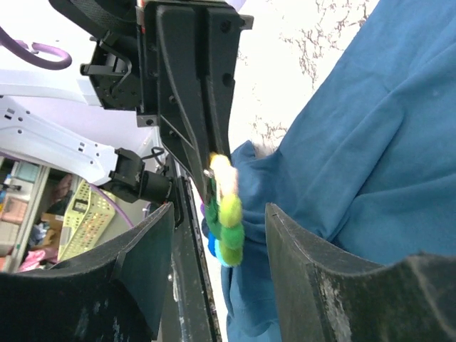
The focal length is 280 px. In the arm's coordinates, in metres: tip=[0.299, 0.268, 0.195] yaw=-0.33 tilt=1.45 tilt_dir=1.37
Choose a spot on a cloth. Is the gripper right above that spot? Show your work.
Cloth: at (361, 169)
Spot straight below the gripper: (228, 212)
Gap right in the image ≈ 0.023 m
Gap up in the image ≈ 0.077 m
Image right, in the arm's axes = (cos(yaw), sin(yaw)) = (cos(-0.33), sin(-0.33)) = (0.946, -0.324)
Image up, in the arm's axes = (-sin(yaw), cos(yaw)) = (0.324, 0.946)
Move = gap right * image right + gap up * image up = 0.023 * (0.946, -0.324) + 0.077 * (0.324, 0.946) = (0.047, 0.065) m
Target = tip + move = (0.299, 0.268) + (0.047, 0.065) = (0.346, 0.333) m
Distance to move = sqrt(0.047^2 + 0.065^2) = 0.080 m
Lined up (within 0.02 m)? 0.080 >= 0.02, so no
